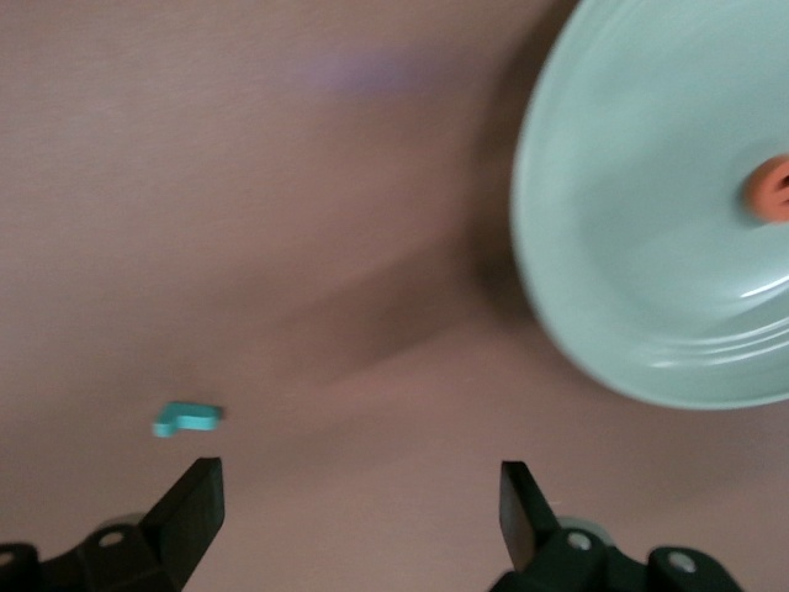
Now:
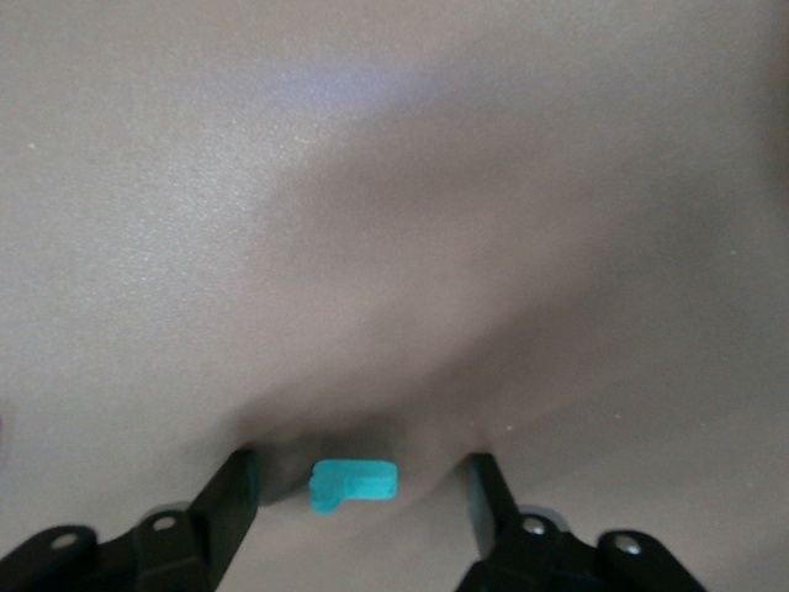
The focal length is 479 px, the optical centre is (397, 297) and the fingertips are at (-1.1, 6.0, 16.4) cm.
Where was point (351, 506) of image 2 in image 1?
[186, 432]
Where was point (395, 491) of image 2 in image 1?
[216, 426]
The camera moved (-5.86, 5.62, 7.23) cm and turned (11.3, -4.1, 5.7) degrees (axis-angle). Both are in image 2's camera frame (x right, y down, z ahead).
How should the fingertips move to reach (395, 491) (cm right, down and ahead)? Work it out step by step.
Same point in image 1: (216, 426)
Lens distortion: small
Without the rotation = (216, 426) rotated by (-11.3, 4.1, -5.7) degrees = (261, 547)
Shift in x = 261 − 395 = -134 px
Pixels from centre = 261 − 397 = -136 px
Depth = (focal length × move right − pixels from centre × move ahead) / shift = (479 × (-5.86) − (-136) × 7.23) / (-134) = (-2806.94 − (-983.28)) / (-134) = -1823.66 / (-134) = 13.6 cm
Right of the camera = (x − centre x) × depth / focal length = (395 − 397) × 13.6 / 479 = -0.1 cm
Down from the camera = (y − centre y) × depth / focal length = (491 − 297) × 13.6 / 479 = 5.5 cm
From the fingertips = (right, down, depth) − fingertips = (-0.1, 5.5, 13.6) − (-1.1, 6.0, 16.4) = (1.0, -0.5, -2.8) cm
Would the fingertips close on that exact spot? maybe
